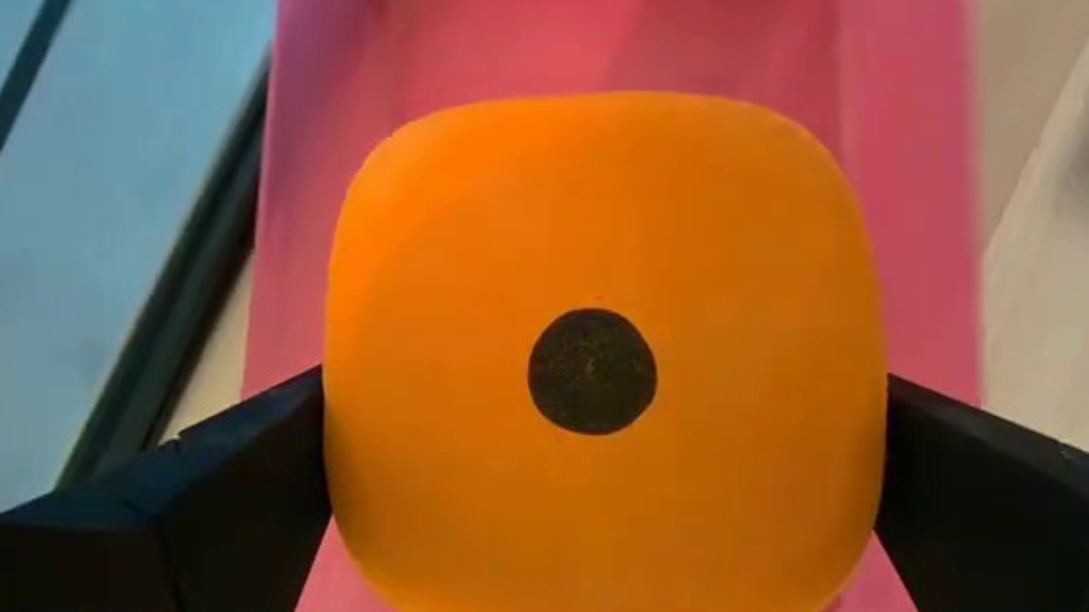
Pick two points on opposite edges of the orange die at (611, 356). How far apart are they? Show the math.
Real span: about 7.8 cm
Edges: (324, 359), (881, 355)
Span in pixels = sqrt((881 - 324)^2 + (359 - 355)^2) = 557 px
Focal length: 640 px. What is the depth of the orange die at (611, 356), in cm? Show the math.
Distance from the camera = focal length * real span / span in pixels = 640 * 7.8 / 557 = 9.0 cm
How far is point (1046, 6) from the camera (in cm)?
22.8
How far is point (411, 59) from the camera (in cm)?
26.8
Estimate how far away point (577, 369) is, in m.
0.087
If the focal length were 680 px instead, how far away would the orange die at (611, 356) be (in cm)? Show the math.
Distance from the camera = focal length * real span / span in pixels = 680 * 7.8 / 557 = 9.5 cm
